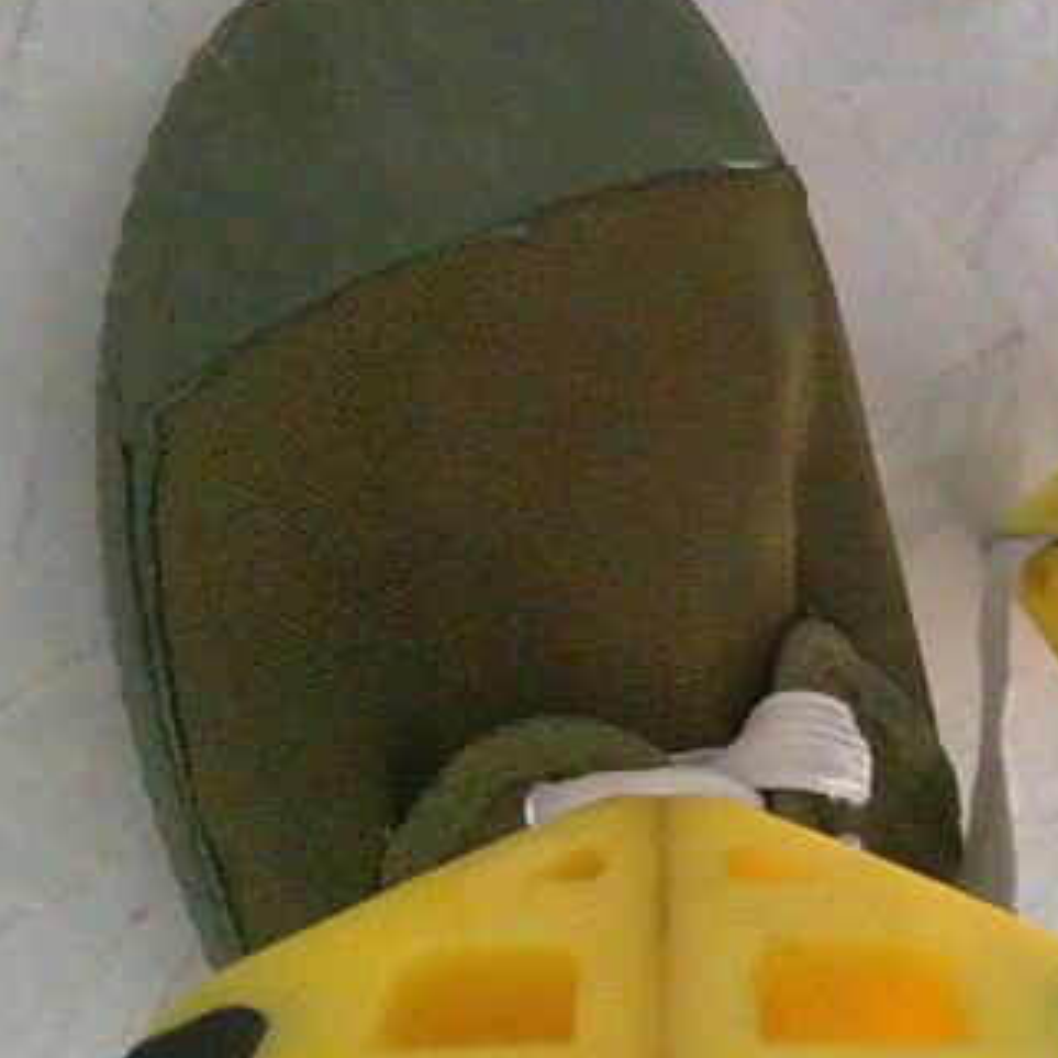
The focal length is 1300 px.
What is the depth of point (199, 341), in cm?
12.6
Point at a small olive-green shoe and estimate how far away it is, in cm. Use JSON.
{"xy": [482, 426], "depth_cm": 13.8}
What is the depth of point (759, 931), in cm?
7.1
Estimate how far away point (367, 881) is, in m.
0.134
